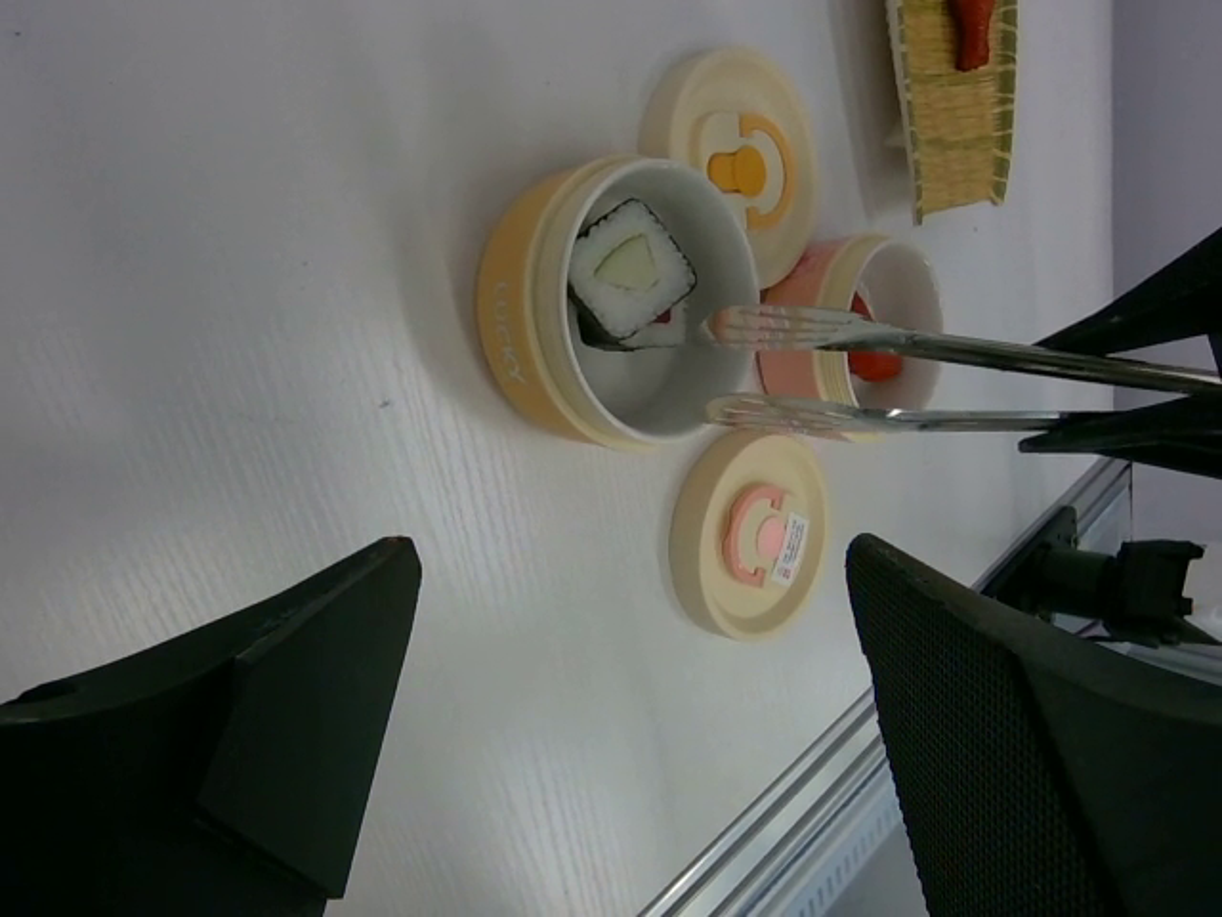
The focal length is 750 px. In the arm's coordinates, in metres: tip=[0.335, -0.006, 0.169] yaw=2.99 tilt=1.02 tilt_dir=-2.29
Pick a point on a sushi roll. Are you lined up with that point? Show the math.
Sushi roll: at (631, 276)
Going straight down, the gripper lands at: (350, 493)
Offset right in the image ≈ 0.102 m
Offset up in the image ≈ 0.081 m
Image right, in the arm's axes = (cos(yaw), sin(yaw)) = (cos(2.99), sin(2.99)) = (-0.989, 0.151)
Image up, in the arm's axes = (-sin(yaw), cos(yaw)) = (-0.151, -0.989)
Move = offset right · image right + offset up · image up = 0.102 · (-0.989, 0.151) + 0.081 · (-0.151, -0.989) = (-0.113, -0.065) m
New position = tip + move = (0.335, -0.006) + (-0.113, -0.065) = (0.222, -0.071) m
Length of the move = √((-0.113)² + (-0.065)²) = 0.130 m
Lined up (within 0.02 m)? 0.130 ≥ 0.02, so no
